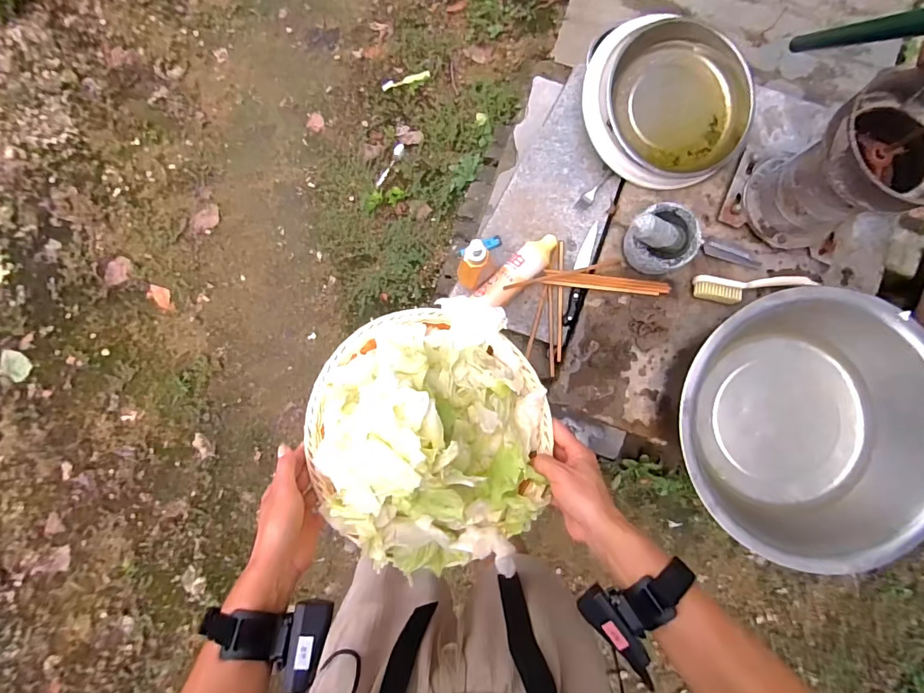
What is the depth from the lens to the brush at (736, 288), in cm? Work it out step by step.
Edge pixels: (691, 284), (817, 285)
Real size across the view ≈ 23.3 cm
Size in pixels = sqrt((817 - 691)^2 + (285 - 284)^2) = 126 px
Focal length ≈ 440 px
Depth = focal length * real size / size in pixels = 440 * 23.3 / 126 = 81.4 cm
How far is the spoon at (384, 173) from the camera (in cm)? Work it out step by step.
Edge pixels: (402, 143), (378, 188)
Real size across the view ≈ 17.5 cm
Size in pixels = sqrt((402 - 378)^2 + (188 - 143)^2) = 51 px
Depth = focal length * real size / size in pixels = 440 * 17.5 / 51 = 151.0 cm
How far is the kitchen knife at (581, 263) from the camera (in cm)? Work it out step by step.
Edge pixels: (598, 222), (564, 324)
Real size across the view ≈ 21.1 cm
Size in pixels = sqrt((598 - 564)^2 + (324 - 222)^2) = 108 px
Depth = focal length * real size / size in pixels = 440 * 21.1 / 108 = 86.0 cm
